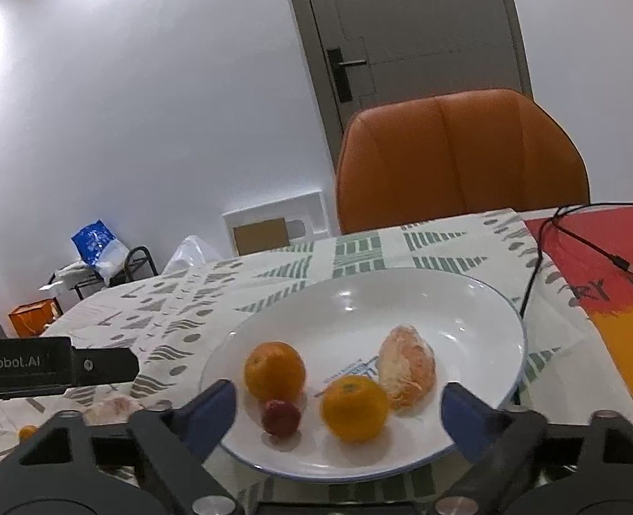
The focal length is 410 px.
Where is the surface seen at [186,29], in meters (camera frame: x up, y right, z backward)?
(0.998, -0.571, -1.552)

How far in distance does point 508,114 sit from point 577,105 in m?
0.68

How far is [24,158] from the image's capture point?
1872mm

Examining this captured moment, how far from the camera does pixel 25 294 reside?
2.22m

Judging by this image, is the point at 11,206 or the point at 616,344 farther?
the point at 11,206

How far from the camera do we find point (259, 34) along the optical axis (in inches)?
60.51

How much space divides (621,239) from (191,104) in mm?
1715

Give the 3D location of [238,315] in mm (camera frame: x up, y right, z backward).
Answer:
(-57, -78, -407)

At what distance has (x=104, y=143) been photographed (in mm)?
1793

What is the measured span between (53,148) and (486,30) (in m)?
2.14

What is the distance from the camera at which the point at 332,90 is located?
1592 mm

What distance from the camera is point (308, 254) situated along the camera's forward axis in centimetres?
52.3

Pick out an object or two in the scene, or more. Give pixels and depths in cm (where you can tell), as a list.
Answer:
- small red fruit (280, 416): 22.6 cm
- small orange fruit (26, 430)
- white plate (485, 310): 25.8 cm
- black cable (586, 243)

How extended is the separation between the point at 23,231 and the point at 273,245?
1615 mm

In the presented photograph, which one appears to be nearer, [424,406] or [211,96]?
[424,406]

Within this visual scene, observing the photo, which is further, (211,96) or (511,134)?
(211,96)

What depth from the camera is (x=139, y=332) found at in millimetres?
437

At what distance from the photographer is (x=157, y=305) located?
501 millimetres
